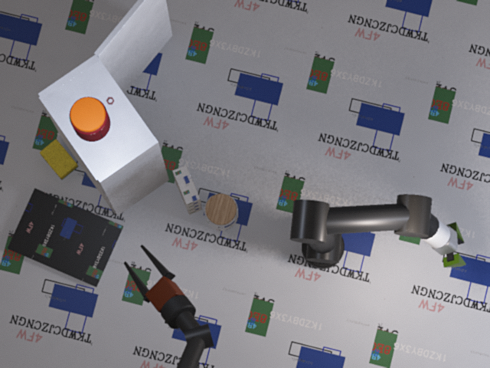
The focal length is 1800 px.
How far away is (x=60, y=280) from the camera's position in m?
4.613

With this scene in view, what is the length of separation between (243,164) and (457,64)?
617 mm

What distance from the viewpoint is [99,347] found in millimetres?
4586

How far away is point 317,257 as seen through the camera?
448.2cm

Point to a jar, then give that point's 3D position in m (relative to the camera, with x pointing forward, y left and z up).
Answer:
(89, 119), at (4.002, 0.344, 0.144)

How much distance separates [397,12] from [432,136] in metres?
0.340

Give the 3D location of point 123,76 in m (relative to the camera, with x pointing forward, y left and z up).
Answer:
(4.529, 0.305, 0.270)

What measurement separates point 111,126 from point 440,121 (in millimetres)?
984

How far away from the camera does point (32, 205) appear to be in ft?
15.186

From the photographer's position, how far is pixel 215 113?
4680 mm

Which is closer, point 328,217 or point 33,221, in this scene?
point 328,217

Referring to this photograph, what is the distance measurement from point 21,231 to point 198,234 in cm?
45.5

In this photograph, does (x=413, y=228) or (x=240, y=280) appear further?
(x=240, y=280)

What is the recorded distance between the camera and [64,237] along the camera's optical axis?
15.142 ft

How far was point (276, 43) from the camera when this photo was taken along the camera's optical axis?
470.9 cm

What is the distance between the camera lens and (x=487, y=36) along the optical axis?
4.710 metres

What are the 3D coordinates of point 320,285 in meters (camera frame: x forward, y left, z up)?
(4.609, -0.193, -0.259)
